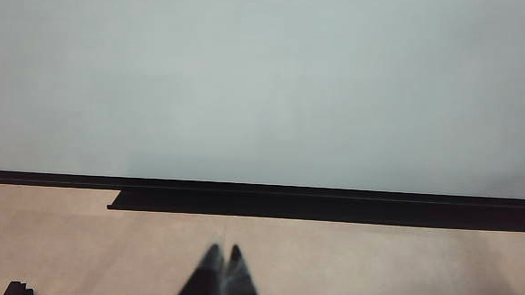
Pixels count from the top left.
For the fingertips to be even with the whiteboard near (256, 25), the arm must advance 44 centimetres.
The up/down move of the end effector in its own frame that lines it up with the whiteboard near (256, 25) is 9 centimetres down.
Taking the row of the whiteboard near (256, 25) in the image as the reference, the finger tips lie below it.
